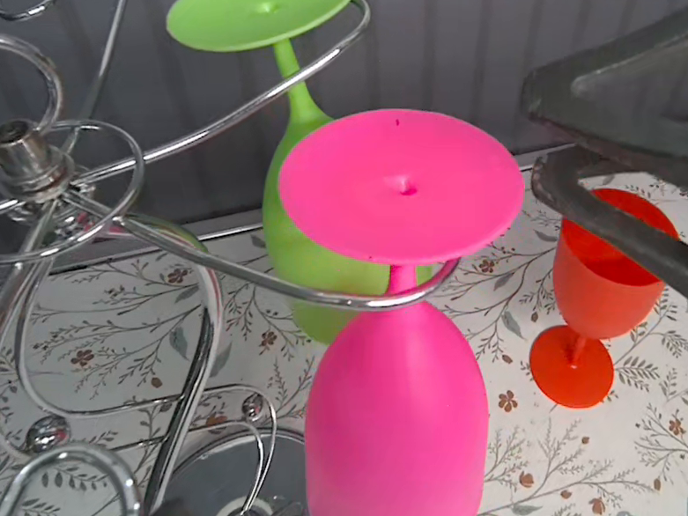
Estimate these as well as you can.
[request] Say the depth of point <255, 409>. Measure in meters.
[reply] about 0.514 m
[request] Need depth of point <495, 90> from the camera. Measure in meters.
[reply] about 0.618 m
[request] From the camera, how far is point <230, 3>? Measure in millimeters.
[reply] about 242 mm
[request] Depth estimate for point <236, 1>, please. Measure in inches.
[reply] about 9.5 in
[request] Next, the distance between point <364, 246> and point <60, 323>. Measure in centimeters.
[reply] about 48.3 cm
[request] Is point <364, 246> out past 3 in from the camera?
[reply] yep
